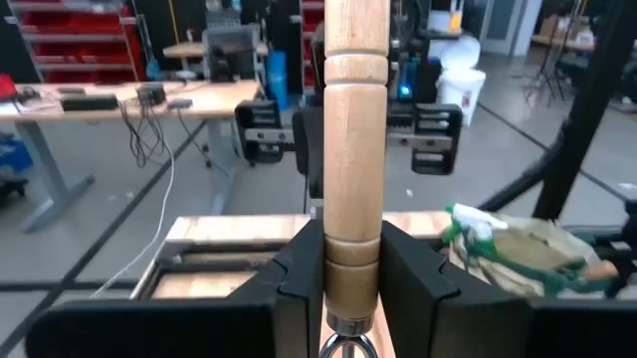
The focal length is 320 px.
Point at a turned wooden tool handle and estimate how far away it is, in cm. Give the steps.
Pixel: (356, 18)
Endpoints: (325, 159), (384, 159)
Size in the image = 384 - 325 = 59 px
Physical size ~ 1.6 cm
Distance = focal length * physical size / size in the image = 320 * 1.6 / 59 = 8.7 cm
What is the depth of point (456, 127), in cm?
24.9
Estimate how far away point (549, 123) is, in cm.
376.4
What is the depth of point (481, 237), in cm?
49.9
